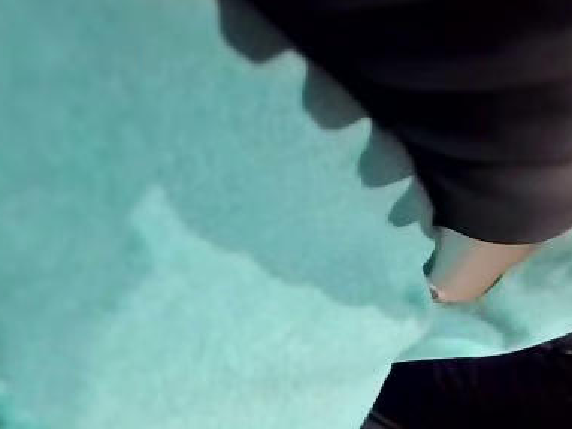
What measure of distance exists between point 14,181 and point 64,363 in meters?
0.031

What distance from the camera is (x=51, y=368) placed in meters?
0.065

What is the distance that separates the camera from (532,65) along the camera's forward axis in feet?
0.225

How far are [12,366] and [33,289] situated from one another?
0.014 metres

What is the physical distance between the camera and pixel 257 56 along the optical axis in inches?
2.89

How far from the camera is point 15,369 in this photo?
2.43 inches

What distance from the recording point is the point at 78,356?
6.7 cm

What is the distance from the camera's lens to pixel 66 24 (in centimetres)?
7.4

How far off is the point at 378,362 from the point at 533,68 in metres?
0.057

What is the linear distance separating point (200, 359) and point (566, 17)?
0.244ft

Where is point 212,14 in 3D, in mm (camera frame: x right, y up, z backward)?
(-11, 31, -70)

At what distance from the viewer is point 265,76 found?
2.90 inches

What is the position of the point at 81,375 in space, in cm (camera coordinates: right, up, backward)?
(-3.1, -2.5, -6.7)

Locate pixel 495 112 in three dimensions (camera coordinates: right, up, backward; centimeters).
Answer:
(3.4, 1.7, -7.7)

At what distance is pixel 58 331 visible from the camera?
0.221 ft

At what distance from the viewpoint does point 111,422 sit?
71 mm

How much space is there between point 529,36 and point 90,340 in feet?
0.258
